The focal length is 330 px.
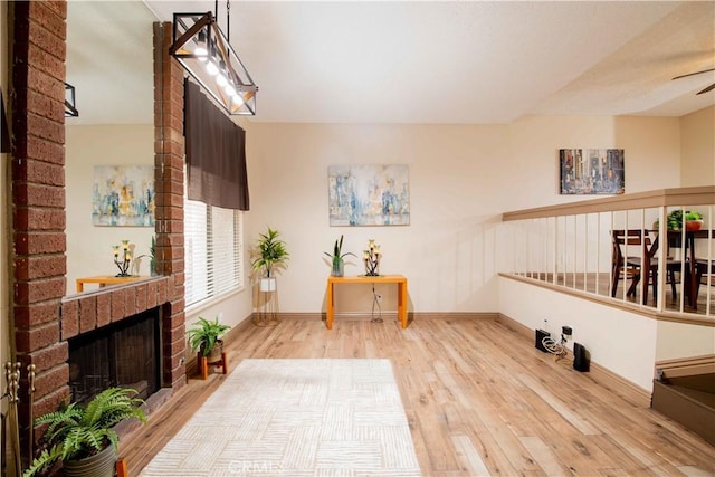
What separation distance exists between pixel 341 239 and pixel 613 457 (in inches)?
143

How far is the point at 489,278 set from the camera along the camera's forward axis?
4910 mm

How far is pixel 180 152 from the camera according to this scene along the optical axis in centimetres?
263

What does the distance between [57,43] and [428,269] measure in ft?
14.4

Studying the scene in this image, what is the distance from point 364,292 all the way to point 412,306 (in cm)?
75

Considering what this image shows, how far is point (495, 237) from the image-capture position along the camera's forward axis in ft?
16.1

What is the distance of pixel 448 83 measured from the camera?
3498 millimetres

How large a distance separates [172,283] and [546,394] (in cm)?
306

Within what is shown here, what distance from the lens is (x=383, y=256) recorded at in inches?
193

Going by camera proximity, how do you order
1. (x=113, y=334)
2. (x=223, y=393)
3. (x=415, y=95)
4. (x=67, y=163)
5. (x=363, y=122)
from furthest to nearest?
1. (x=363, y=122)
2. (x=415, y=95)
3. (x=223, y=393)
4. (x=113, y=334)
5. (x=67, y=163)

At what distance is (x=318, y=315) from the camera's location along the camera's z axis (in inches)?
191

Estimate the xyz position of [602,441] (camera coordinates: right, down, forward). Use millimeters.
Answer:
(1484, 1231, 1971)

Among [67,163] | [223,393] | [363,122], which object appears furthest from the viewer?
[363,122]

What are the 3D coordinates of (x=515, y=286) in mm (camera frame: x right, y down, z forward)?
(2132, 648, 4391)

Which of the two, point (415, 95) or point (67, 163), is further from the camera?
point (415, 95)

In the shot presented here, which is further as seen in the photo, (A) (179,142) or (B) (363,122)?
(B) (363,122)

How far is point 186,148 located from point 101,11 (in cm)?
103

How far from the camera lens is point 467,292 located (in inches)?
193

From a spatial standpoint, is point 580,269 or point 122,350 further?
point 580,269

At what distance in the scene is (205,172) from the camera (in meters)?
3.14

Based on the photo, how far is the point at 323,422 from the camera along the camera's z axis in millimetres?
2193

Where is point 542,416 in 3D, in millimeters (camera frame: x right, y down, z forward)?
(1278, 1228, 2250)

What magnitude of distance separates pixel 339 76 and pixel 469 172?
2.53 m
